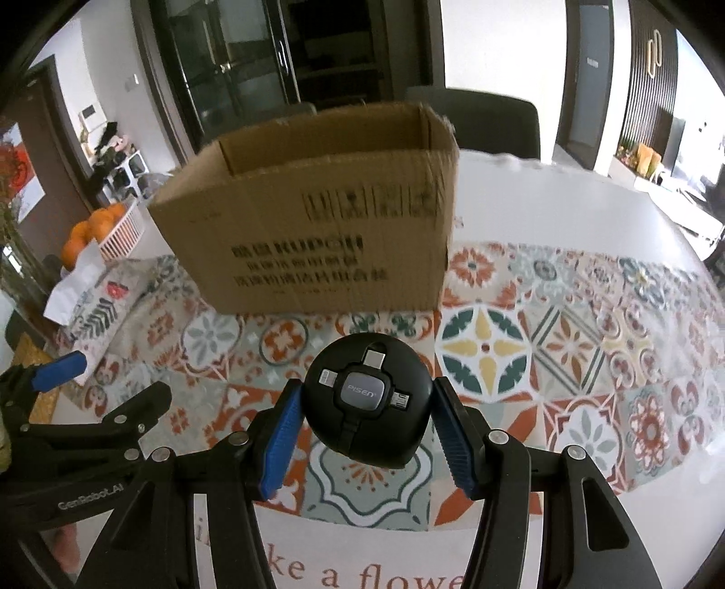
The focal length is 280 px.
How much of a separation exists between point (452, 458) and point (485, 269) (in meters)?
0.238

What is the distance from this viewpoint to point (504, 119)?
1.689ft

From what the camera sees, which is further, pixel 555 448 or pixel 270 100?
pixel 270 100

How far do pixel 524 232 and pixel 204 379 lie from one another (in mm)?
405

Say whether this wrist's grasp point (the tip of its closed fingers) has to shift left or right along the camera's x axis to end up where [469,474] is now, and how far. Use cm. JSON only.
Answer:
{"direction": "right", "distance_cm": 2.7}

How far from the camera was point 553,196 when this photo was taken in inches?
14.05

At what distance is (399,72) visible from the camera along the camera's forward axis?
3.404ft

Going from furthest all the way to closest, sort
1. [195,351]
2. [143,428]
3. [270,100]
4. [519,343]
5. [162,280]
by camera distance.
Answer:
[270,100] → [162,280] → [195,351] → [519,343] → [143,428]

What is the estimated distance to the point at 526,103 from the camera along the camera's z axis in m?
0.472

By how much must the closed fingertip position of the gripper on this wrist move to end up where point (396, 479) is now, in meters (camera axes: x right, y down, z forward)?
(0.020, 0.081, 0.042)

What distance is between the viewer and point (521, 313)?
0.238 metres

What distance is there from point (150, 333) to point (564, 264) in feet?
1.711

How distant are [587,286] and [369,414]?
0.989 feet

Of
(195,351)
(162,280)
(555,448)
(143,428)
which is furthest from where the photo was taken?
(162,280)

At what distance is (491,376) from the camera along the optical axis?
20.8cm

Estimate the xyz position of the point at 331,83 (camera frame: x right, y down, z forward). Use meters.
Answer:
(-0.373, -2.386, 2.169)

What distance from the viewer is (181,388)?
230mm

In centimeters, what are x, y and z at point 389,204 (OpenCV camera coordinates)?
(1.3, -6.5, 16.1)

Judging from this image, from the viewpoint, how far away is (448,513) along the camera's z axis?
5.92 inches

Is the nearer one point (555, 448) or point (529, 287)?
point (555, 448)

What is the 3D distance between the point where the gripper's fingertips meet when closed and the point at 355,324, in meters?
0.127

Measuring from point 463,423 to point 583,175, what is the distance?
2.100ft

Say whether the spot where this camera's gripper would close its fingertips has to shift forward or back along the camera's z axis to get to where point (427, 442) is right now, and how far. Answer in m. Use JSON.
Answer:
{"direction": "forward", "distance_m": 0.056}

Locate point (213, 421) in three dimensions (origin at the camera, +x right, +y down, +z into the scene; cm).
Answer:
(-13.7, 9.7, 20.8)

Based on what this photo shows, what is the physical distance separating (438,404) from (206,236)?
0.201 meters

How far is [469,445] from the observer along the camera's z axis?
7.0cm

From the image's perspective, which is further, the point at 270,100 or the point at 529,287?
the point at 270,100
